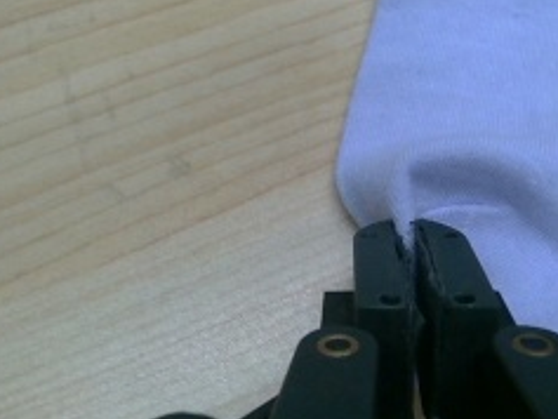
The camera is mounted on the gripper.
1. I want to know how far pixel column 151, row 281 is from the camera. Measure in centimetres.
11.9 cm, roughly.
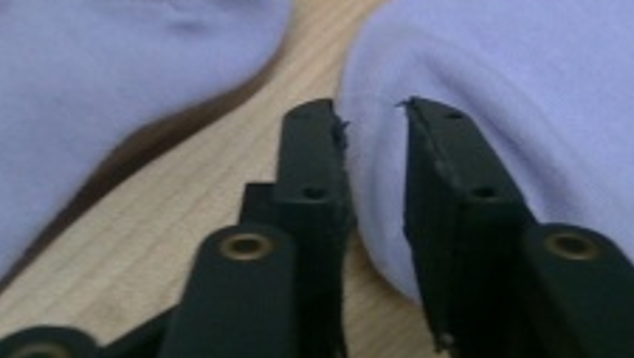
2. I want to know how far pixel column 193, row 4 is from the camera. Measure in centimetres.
13.2 cm, roughly.
